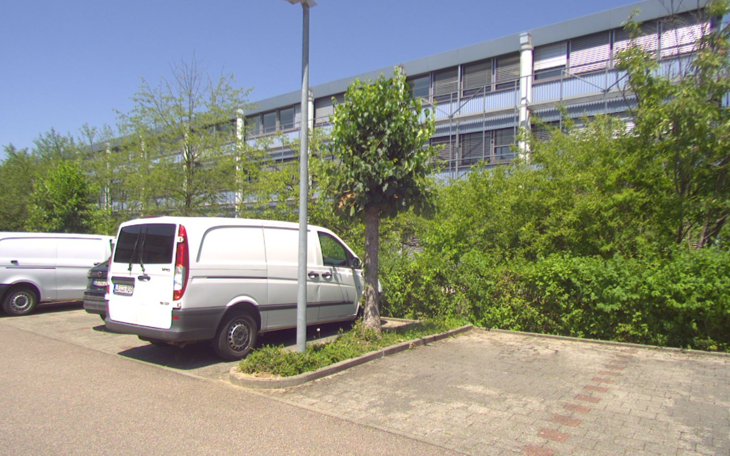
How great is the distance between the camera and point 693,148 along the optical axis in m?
7.46

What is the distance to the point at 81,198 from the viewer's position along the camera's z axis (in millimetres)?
13495

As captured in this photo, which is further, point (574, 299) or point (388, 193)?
point (574, 299)

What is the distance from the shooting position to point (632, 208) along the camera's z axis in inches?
359

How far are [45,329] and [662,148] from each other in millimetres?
11974

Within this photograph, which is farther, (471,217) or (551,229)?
(471,217)

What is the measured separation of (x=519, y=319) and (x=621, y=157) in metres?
3.42

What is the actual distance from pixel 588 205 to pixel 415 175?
127 inches

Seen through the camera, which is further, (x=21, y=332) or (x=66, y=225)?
(x=66, y=225)

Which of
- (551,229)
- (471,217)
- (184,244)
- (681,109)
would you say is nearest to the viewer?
(184,244)

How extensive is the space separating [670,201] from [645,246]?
0.79 m

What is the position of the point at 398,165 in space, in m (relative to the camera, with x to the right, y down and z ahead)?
(0.44, -0.81, 6.37)

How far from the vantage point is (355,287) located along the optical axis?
8395 mm

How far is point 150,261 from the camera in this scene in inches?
229

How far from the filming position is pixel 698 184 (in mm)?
9644

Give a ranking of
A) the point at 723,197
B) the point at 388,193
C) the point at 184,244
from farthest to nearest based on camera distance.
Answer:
the point at 723,197, the point at 388,193, the point at 184,244

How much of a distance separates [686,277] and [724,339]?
1.04 metres

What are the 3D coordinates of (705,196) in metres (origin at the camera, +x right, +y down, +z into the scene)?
(6.33, -0.56, 9.23)

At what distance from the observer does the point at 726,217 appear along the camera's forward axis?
9.10 m

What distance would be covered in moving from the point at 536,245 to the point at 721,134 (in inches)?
126

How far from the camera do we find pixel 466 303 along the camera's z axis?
918cm

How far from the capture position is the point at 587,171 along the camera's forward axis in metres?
9.01

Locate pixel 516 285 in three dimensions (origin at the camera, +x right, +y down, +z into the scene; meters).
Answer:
(2.69, 1.01, 8.62)
